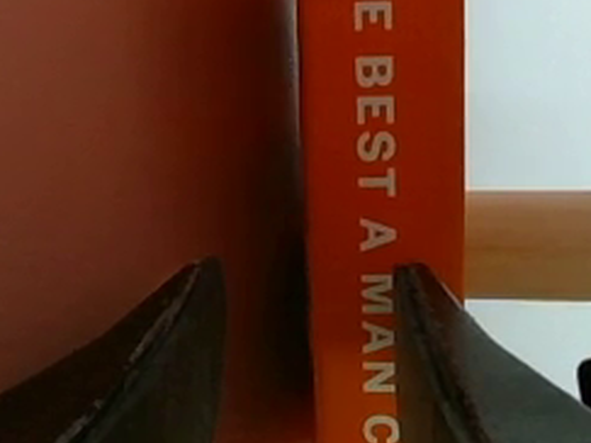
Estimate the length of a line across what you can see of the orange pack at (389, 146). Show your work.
Physical span ≈ 2.4 cm
Edges: (305, 147), (463, 146)
Span in the image = √((463 - 305)² + (147 - 146)²) = 158 px
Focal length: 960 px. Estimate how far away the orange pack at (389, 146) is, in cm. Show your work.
Depth = focal length × physical span / span in the image = 960 × 2.4 / 158 = 14.6 cm
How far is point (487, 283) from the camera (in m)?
0.252
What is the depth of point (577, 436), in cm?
8.1
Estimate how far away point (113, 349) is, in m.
0.104
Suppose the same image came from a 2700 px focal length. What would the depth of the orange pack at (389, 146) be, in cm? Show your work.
Depth = focal length × physical span / span in the image = 2700 × 2.4 / 158 = 41.0 cm
